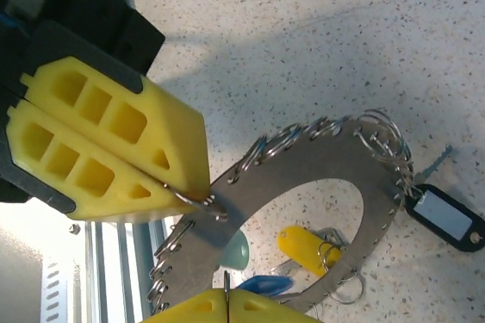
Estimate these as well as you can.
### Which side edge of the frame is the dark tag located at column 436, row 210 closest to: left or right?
right

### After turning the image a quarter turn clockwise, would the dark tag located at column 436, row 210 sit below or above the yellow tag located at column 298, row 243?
below

